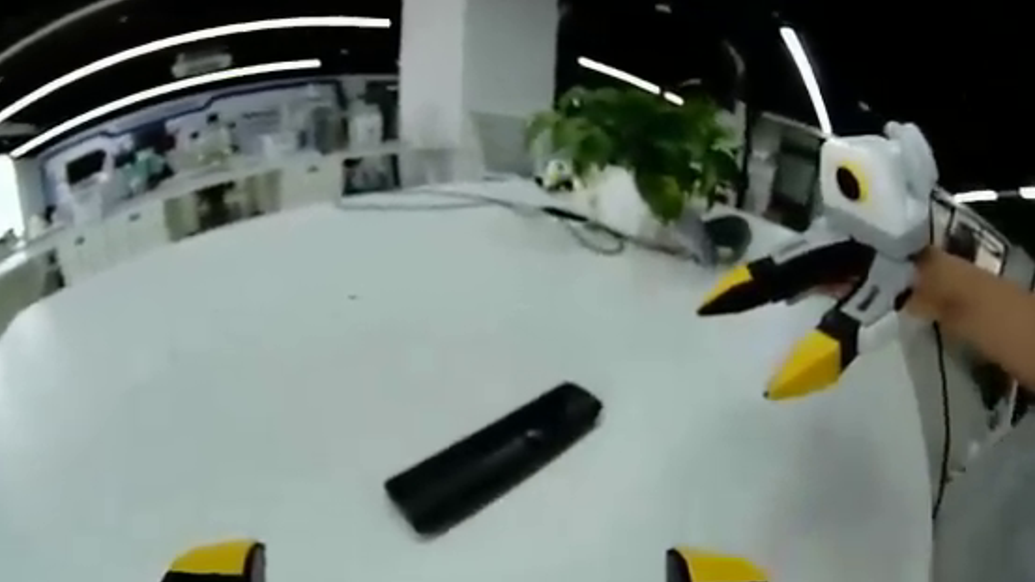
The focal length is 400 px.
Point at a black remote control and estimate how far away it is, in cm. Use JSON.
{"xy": [493, 457], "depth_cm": 22.3}
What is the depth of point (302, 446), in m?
0.237
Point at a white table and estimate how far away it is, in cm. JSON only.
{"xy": [225, 375], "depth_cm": 29.6}
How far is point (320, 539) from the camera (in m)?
0.182
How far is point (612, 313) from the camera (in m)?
0.403
